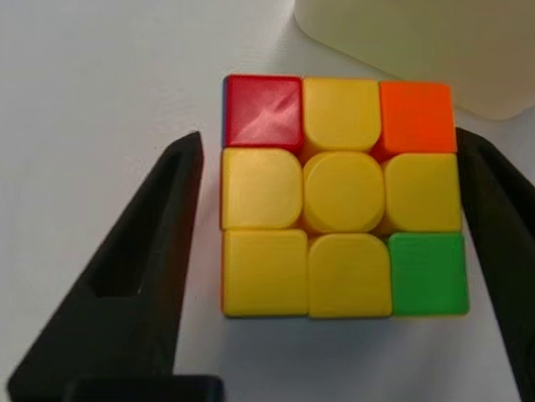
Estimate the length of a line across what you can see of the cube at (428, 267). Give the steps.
Real span ≈ 1.7 cm
Edges: (427, 233), (430, 315)
Span in the image = √((430 - 427)² + (315 - 233)²) = 82 px
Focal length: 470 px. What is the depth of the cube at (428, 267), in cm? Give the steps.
Depth = focal length × real span / span in the image = 470 × 1.7 / 82 = 9.7 cm
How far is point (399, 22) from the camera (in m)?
0.140
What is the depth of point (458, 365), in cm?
15.4
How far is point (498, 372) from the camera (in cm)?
15.5
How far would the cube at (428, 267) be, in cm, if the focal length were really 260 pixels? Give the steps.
Depth = focal length × real span / span in the image = 260 × 1.7 / 82 = 5.4 cm
